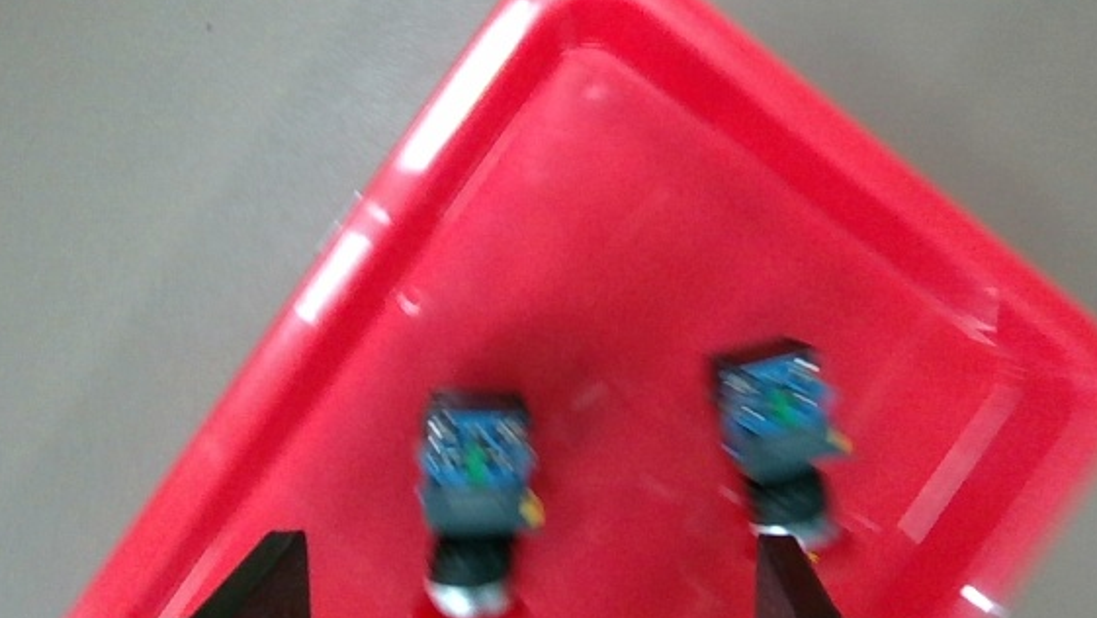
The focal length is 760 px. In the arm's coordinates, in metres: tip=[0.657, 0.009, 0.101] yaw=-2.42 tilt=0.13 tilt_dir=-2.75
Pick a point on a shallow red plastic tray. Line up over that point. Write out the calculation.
Shallow red plastic tray: at (622, 200)
Going straight down, the gripper lands at: (521, 428)
Error right in the picture: about 0.040 m
Error up in the picture: about 0.069 m
Picture right, in the arm's axes = (cos(yaw), sin(yaw)) = (cos(-2.42), sin(-2.42)) = (-0.751, -0.661)
Picture up, in the arm's axes = (-sin(yaw), cos(yaw)) = (0.661, -0.751)
Move = error right * picture right + error up * picture up = 0.040 * (-0.751, -0.661) + 0.069 * (0.661, -0.751) = (0.016, -0.078) m
New position = tip + move = (0.657, 0.009) + (0.016, -0.078) = (0.673, -0.069) m
Length of the move = sqrt(0.016^2 + (-0.078)^2) = 0.080 m
Already lined up (within 0.02 m)? 0.080 >= 0.02, so no
